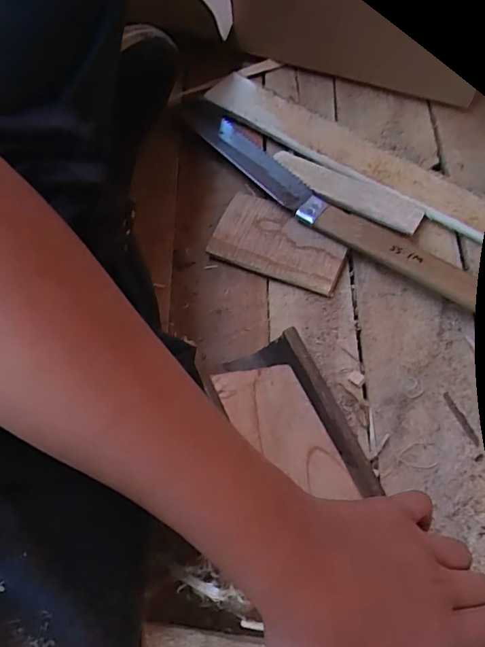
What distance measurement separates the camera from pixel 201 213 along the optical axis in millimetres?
444

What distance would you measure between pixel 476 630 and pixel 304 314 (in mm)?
236

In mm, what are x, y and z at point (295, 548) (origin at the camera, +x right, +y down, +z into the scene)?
(22, 94, 201)

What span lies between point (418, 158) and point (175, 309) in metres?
0.273

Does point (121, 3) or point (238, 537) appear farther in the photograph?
point (121, 3)

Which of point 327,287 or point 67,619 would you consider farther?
point 327,287

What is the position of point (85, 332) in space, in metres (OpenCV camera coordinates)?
(-0.056, 0.003, 0.171)

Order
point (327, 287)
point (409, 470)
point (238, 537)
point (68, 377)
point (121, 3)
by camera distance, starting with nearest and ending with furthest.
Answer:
point (68, 377), point (238, 537), point (409, 470), point (327, 287), point (121, 3)

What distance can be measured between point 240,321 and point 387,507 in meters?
0.191

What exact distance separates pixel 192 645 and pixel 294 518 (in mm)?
148

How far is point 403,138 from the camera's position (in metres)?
0.470

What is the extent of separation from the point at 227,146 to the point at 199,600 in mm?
383

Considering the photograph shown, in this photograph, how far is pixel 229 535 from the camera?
0.640ft

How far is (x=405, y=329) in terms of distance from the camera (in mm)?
384

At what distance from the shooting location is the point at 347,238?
39.9 cm

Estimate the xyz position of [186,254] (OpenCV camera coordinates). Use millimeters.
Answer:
(-50, -62, 430)

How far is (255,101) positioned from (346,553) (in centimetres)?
41.9

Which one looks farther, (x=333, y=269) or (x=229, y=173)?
(x=229, y=173)

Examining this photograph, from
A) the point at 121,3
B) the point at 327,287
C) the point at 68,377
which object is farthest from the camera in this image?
the point at 121,3

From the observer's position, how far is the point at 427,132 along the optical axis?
0.473 m

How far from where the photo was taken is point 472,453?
0.342 metres

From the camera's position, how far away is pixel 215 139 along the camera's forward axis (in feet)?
1.529

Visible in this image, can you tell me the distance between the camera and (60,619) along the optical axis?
17.4cm
